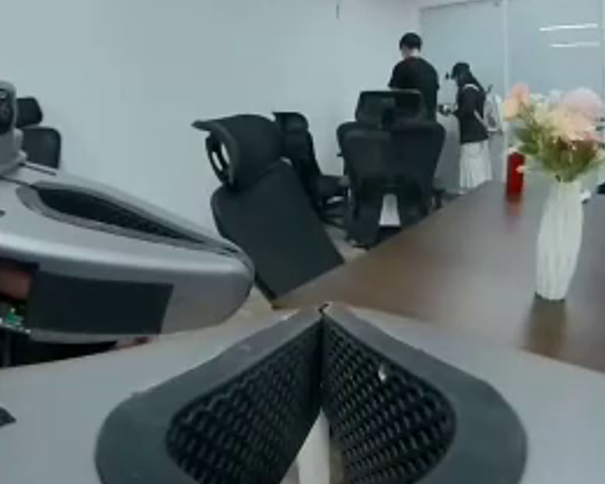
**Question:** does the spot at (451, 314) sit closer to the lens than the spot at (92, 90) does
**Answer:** yes

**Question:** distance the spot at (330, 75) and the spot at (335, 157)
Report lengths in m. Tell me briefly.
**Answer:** I'd say 0.84 m.

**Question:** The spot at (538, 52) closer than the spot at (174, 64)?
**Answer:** no

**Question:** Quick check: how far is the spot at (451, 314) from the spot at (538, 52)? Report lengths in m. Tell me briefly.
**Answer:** That's roughly 3.88 m.

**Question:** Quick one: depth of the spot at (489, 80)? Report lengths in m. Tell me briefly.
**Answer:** The spot at (489, 80) sits about 3.41 m away.

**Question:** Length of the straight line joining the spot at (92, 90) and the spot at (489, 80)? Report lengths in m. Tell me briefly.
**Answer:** I get 3.92 m.

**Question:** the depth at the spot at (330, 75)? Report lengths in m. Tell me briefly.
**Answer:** The camera is 3.18 m from the spot at (330, 75).

